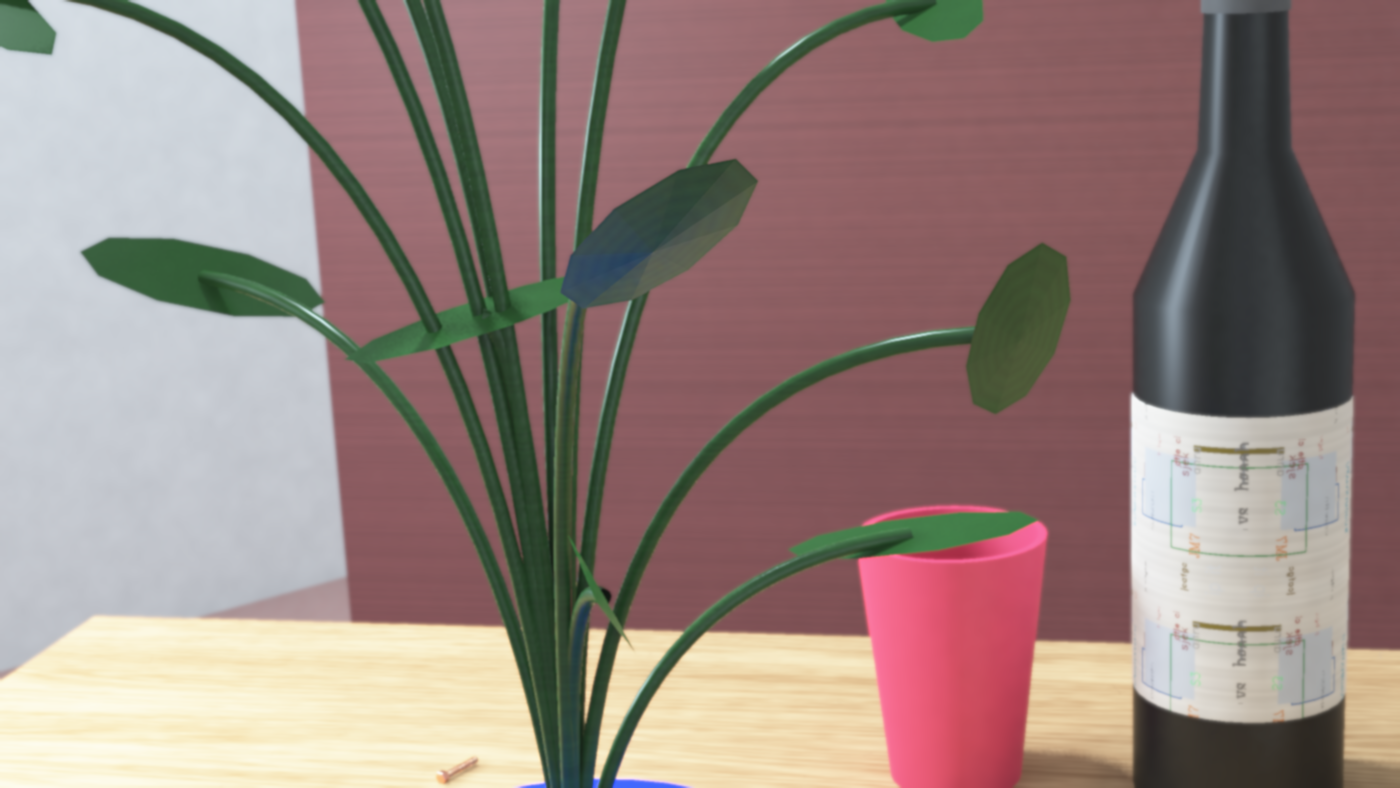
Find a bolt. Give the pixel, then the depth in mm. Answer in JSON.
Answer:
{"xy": [456, 769], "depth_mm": 810}

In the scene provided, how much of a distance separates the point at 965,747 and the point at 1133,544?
0.097m

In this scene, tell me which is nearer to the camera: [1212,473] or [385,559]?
[1212,473]

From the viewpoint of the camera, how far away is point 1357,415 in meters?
1.215

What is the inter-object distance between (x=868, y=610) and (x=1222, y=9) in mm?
250

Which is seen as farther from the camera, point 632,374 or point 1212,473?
point 632,374

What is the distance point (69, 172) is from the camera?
3.502m

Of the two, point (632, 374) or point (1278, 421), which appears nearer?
point (1278, 421)

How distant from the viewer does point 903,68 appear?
1223 mm

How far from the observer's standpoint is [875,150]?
123.8 cm

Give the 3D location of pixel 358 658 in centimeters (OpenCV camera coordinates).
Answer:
(-15.7, 12.1, 94.7)

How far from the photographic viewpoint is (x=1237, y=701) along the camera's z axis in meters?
0.723

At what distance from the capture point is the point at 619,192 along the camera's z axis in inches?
50.27

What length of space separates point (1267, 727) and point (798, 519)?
596 mm

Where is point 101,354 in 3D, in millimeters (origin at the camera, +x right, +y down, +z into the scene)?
(-1041, -69, 3587)

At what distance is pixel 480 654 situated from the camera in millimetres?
944

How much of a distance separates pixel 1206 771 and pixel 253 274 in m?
0.383

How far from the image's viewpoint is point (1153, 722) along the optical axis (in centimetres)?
74.7
